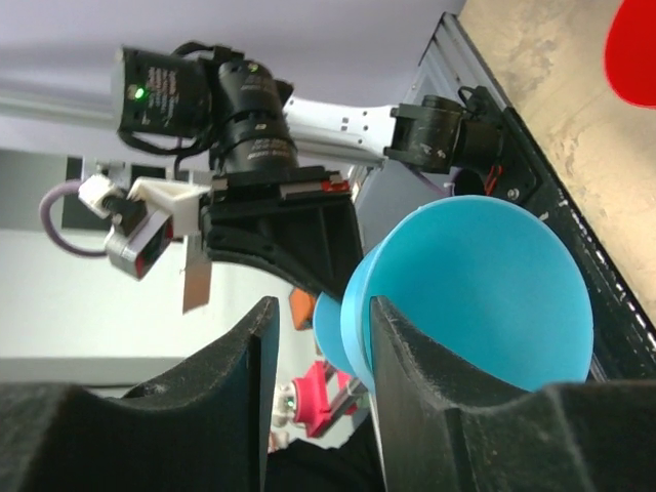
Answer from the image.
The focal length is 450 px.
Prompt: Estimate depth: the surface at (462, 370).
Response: ~8.2 centimeters

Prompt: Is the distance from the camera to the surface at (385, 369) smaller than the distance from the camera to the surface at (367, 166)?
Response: yes

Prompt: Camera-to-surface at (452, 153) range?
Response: ~53.7 centimeters

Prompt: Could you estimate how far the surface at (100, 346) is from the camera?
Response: ~243.8 centimeters

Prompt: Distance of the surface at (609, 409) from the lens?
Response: ~3.2 centimeters

